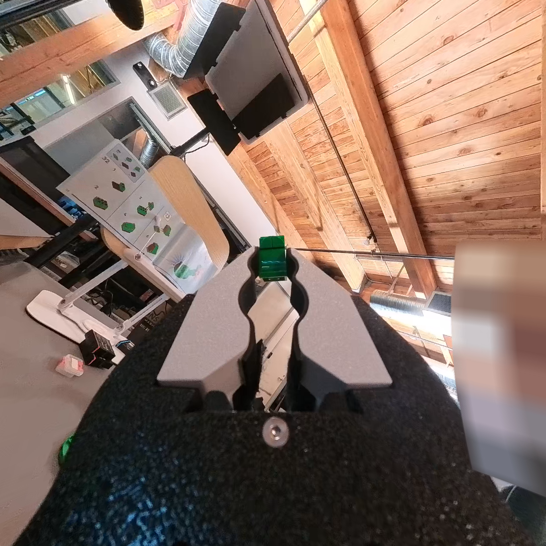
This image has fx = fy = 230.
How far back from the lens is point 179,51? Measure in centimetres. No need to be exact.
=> 236 centimetres from the camera.
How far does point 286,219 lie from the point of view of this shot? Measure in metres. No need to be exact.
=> The depth is 4.84 metres.
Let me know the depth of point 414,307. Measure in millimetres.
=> It's 3064 millimetres away.
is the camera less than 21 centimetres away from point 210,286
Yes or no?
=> Yes.
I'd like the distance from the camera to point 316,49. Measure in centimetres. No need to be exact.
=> Its depth is about 228 centimetres.
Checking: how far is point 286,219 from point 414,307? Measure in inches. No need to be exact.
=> Just about 113 inches.
